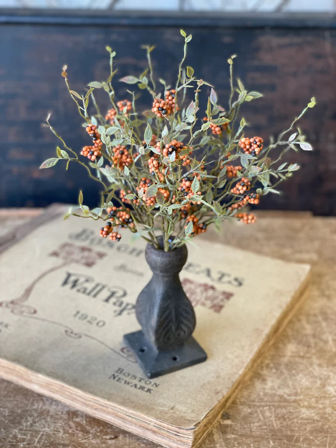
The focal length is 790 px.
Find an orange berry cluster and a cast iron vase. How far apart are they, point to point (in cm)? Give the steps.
Orange berry cluster: pixel (96, 145), depth: about 81.9 cm
Cast iron vase: pixel (164, 317), depth: about 91.8 cm
Difference in the image plane: about 20.2 cm
Depth difference = 91.8 - 81.9 = 9.9 cm
Total distance = sqrt(difference in the image plane^2 + depth difference^2) = sqrt(20.2^2 + 9.9^2) = 22.5 cm
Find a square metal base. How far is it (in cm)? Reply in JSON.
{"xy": [163, 358], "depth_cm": 93.9}
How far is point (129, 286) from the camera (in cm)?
110.6
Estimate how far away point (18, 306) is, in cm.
104.6
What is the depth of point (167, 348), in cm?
94.2
